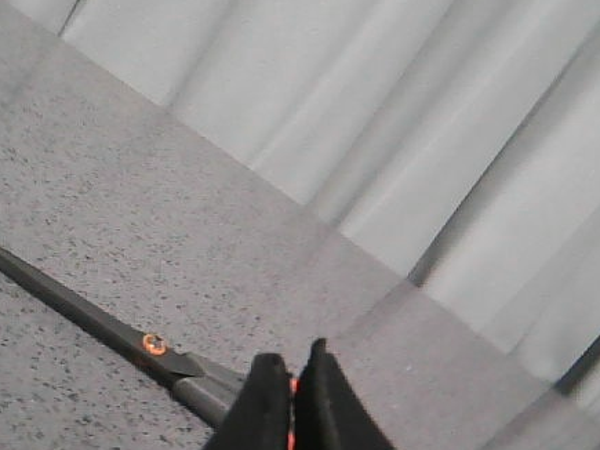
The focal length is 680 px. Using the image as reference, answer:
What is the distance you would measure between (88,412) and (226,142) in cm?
41.9

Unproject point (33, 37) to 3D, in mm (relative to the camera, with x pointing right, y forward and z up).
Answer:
(-202, 516, 142)

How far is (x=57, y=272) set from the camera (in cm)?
29.2

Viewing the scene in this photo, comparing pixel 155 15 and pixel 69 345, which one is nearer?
pixel 69 345

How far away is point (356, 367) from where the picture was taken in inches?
16.85

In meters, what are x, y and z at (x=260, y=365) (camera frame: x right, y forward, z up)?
(-0.006, 0.107, -0.022)

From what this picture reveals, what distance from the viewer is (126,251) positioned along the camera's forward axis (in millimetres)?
346

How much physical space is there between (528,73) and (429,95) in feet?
0.30

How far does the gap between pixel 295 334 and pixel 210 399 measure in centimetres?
13.3

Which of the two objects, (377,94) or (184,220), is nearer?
(184,220)

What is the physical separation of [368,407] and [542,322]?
455 mm

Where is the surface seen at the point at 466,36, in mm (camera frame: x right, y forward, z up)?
(153, 620, 172)

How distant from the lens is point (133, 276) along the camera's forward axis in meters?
0.33

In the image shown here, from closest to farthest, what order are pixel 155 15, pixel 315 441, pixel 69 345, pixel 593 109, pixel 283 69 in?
pixel 315 441
pixel 69 345
pixel 155 15
pixel 283 69
pixel 593 109

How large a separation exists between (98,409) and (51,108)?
0.25 metres

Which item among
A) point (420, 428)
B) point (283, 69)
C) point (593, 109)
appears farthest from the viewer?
point (593, 109)

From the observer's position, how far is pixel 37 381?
234 millimetres

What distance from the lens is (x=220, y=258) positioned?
0.42 meters

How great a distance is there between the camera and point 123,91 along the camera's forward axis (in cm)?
55.5

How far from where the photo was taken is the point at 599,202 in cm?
66.8

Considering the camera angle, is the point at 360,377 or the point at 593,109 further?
the point at 593,109

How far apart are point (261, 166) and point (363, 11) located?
164 mm

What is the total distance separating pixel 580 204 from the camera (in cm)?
67.1
